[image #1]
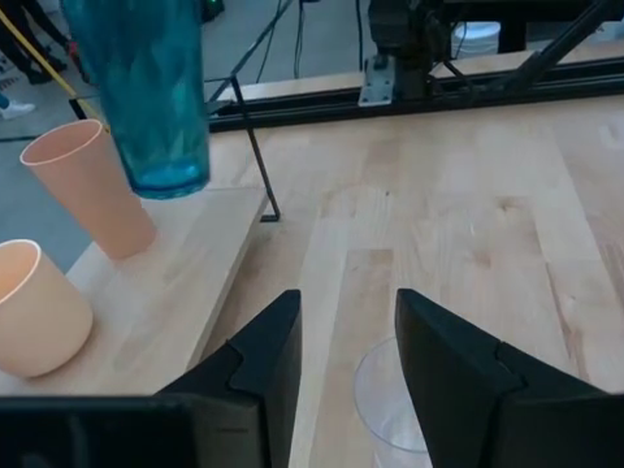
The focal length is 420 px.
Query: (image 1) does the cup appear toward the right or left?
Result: left
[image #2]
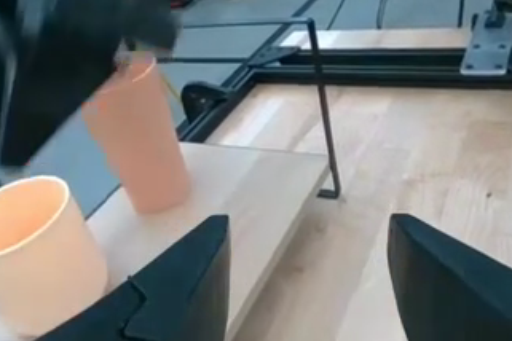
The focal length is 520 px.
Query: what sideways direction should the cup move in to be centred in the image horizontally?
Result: right
